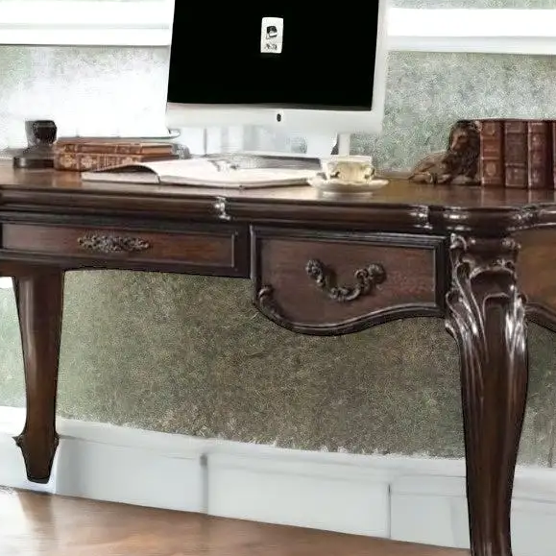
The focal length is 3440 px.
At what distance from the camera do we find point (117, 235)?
580 centimetres

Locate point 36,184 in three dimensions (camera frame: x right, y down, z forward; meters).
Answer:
(-0.42, -0.16, 5.97)

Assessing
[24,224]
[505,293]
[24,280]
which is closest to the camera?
[505,293]

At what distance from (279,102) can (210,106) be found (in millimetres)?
188

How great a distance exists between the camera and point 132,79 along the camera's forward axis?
275 inches

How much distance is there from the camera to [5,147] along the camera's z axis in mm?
7259

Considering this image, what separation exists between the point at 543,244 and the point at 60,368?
2.21 metres

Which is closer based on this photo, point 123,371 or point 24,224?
point 24,224

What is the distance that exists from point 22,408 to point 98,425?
0.99 feet

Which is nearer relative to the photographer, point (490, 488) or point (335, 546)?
point (490, 488)

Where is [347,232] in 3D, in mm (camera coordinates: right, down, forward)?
(107, -69, 5312)

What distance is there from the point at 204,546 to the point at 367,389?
0.46 meters

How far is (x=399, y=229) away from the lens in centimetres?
521

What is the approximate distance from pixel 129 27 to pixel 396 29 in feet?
2.26

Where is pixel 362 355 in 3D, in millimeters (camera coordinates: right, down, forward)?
(162, 149, 6599)

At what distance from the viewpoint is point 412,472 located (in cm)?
650

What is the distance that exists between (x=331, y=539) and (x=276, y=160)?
752mm

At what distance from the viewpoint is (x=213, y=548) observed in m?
6.40

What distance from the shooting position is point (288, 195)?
18.1 ft

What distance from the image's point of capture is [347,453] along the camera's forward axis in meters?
6.66

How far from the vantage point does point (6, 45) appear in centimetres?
727

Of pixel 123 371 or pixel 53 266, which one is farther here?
pixel 123 371

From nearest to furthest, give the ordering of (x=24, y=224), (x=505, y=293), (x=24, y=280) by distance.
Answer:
(x=505, y=293) < (x=24, y=224) < (x=24, y=280)
